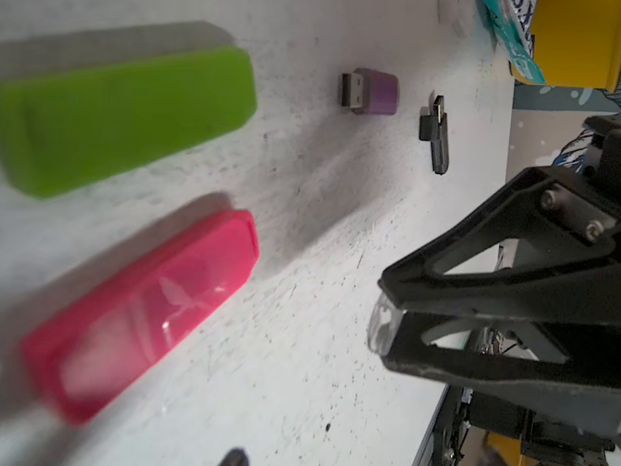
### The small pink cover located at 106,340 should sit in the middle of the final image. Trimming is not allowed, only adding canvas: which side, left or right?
Left.

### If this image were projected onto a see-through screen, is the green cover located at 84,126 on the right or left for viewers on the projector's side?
Left.

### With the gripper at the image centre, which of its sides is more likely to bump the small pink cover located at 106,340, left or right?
Left.

